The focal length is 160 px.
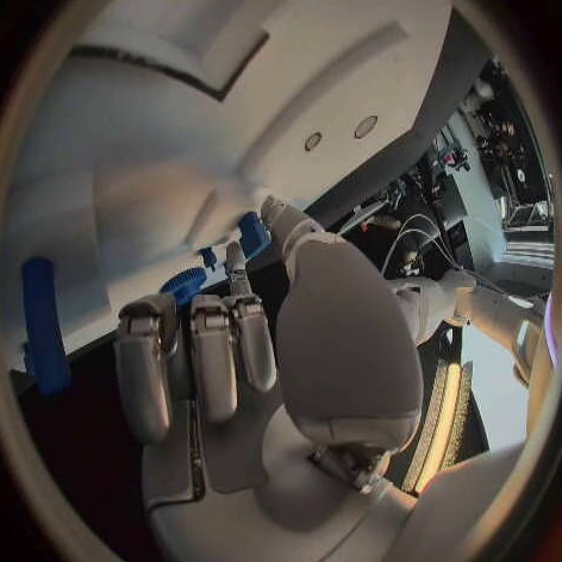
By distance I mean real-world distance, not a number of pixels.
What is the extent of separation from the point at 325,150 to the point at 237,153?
0.068 meters

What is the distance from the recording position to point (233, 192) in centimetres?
9.4

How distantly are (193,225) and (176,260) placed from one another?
0.045 meters

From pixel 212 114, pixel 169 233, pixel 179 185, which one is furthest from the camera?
pixel 169 233

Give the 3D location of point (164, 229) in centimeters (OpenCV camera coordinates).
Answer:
(-7.3, -2.6, 8.4)

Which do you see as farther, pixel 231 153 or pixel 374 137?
pixel 374 137

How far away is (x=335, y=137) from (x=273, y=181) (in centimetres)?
5.2

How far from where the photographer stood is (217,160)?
69 mm

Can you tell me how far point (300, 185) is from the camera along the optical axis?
0.453ft

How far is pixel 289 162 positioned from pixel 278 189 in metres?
0.028

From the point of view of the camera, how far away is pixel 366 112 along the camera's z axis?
0.248 feet

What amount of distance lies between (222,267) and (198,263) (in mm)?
73

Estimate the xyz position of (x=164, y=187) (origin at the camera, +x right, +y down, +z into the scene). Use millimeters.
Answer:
(-56, -36, 60)

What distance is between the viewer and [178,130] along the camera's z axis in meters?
0.042

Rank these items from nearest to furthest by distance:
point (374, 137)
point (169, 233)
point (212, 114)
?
1. point (212, 114)
2. point (169, 233)
3. point (374, 137)

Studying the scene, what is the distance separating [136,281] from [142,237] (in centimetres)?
5.6

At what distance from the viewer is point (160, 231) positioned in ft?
0.270

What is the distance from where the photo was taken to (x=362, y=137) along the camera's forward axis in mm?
107

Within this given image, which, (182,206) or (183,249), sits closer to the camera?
(182,206)

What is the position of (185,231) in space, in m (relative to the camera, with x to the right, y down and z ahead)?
(-0.069, -0.029, 0.102)

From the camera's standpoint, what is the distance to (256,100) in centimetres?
5.0

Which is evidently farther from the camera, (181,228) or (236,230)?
(236,230)

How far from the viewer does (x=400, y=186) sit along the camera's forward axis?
87.1cm
